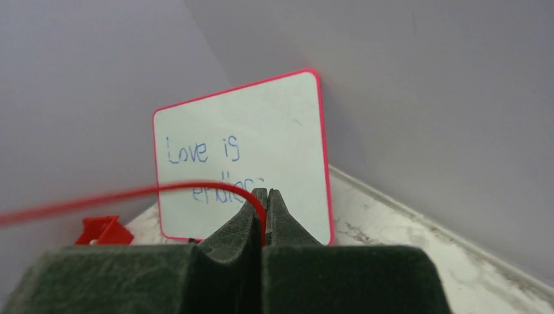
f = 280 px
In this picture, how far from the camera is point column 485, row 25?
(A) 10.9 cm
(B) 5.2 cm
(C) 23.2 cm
(C) 23.2 cm
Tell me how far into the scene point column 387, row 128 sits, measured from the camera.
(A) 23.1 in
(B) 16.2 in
(B) 16.2 in
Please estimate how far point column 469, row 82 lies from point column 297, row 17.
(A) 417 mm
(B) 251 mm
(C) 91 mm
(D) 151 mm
(B) 251 mm
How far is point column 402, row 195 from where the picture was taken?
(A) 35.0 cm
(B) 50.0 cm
(B) 50.0 cm
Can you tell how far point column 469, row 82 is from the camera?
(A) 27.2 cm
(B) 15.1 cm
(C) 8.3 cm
(A) 27.2 cm
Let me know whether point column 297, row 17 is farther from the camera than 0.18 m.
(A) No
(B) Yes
(B) Yes
